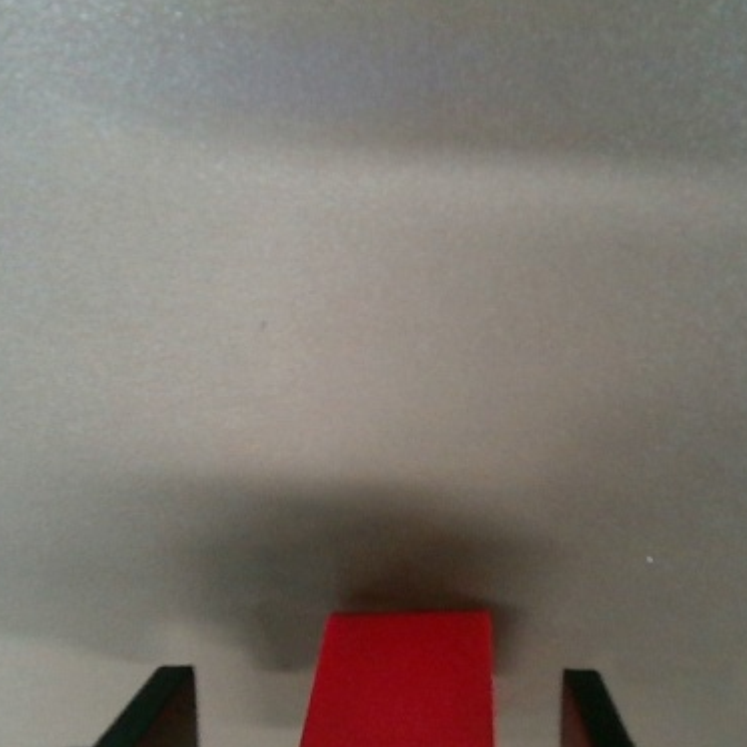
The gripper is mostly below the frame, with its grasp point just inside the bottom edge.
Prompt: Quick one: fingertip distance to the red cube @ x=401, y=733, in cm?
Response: Around 3.4 centimetres to the red cube @ x=401, y=733.

